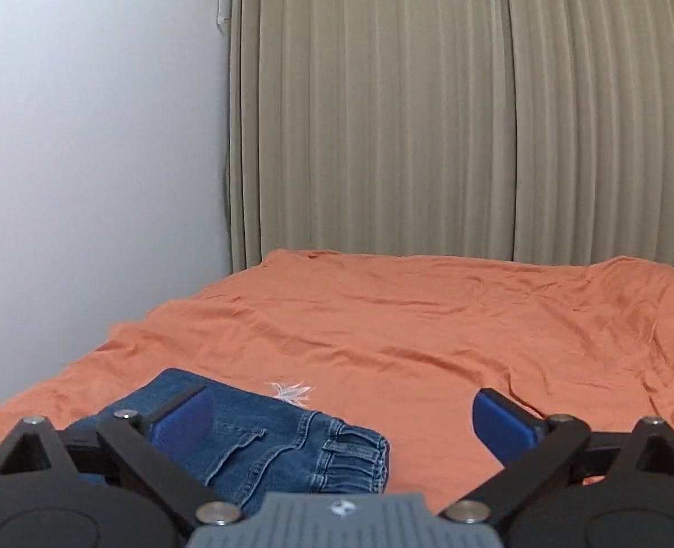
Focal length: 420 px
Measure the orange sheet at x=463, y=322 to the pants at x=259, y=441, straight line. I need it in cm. About 57.8 centimetres
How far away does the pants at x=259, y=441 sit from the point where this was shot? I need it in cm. About 39.9 centimetres
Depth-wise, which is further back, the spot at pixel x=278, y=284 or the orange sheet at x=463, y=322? The spot at pixel x=278, y=284
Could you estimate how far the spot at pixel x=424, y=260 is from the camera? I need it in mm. About 1378 millimetres
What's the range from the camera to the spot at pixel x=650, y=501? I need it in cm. About 4.7 centimetres
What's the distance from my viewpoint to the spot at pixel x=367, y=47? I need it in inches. About 71.6 inches
